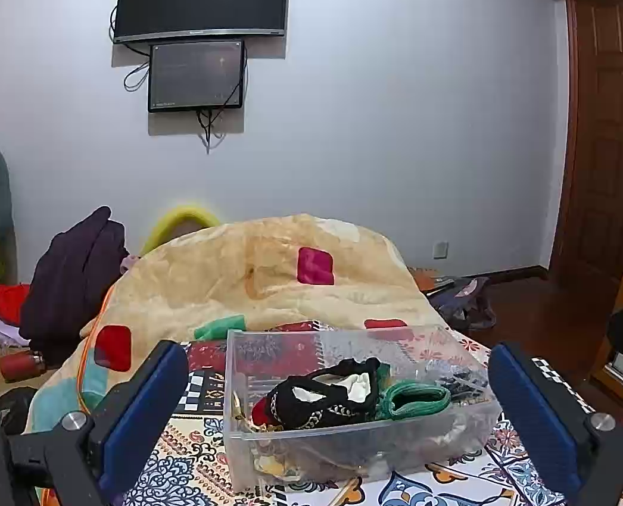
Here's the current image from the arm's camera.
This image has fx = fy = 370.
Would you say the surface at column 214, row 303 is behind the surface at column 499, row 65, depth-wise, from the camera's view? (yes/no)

no

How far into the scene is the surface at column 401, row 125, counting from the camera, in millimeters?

1599

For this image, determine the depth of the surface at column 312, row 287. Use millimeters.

760

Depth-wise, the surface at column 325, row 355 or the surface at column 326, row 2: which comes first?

surface at column 325, row 355

